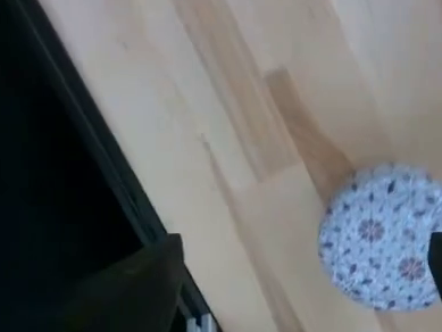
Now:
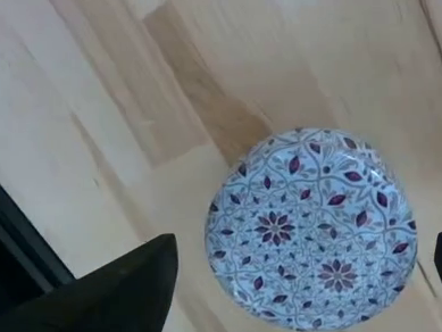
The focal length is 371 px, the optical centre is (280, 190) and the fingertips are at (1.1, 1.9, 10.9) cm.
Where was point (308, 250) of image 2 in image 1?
[392, 248]
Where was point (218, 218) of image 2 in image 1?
[331, 219]
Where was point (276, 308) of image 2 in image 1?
[363, 289]
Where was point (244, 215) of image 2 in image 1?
[351, 219]
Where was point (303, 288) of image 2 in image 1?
[385, 275]
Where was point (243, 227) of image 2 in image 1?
[349, 227]
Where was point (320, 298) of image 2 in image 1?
[397, 284]
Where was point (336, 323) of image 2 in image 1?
[405, 306]
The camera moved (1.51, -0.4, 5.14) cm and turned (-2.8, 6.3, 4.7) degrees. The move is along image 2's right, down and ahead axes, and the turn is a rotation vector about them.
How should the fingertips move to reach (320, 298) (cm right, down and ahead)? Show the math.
In image 1: (397, 284)
Lens distortion: small
Corrected for the turn = (397, 284) rotated by (2.8, -6.3, -4.7) degrees = (359, 255)
Parallax in y = 255 - 298 = -43 px
Pixels from centre = 255 - 190 = 65 px
Depth = (focal length * move down - pixels from centre * move ahead) / parallax = (371 * (-0.4) - 65 * 5.14) / (-43) = (-148.4 - 334.1) / (-43) = -482.5 / (-43) = 11.2 cm
Right of the camera = (x - centre x) * depth / focal length = (320 - 280) * 11.2 / 371 = 1.2 cm
Down from the camera = (y - centre y) * depth / focal length = (298 - 190) * 11.2 / 371 = 3.3 cm
From the fingertips = (right, down, depth) - fingertips = (1.2, 3.3, 11.2) - (1.1, 1.9, 10.9) = (0.1, 1.4, 0.3) cm
Would closing now pinch that exact spot? maybe
